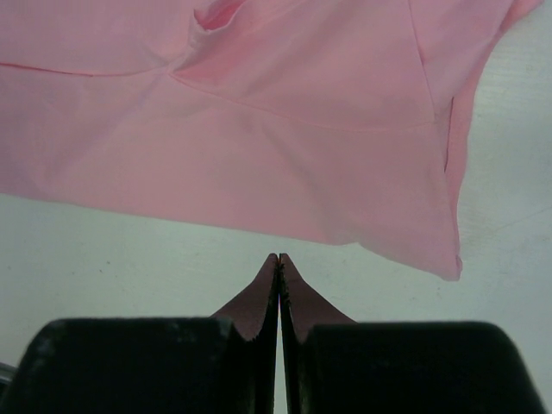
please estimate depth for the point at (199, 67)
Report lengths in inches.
9.9 inches
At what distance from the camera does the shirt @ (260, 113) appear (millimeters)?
252 millimeters
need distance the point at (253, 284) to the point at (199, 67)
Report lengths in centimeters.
20.2 centimeters
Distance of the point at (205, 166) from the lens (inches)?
10.9 inches
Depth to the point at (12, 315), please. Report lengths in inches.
15.4 inches
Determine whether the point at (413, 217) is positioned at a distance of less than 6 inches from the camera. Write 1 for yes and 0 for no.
0
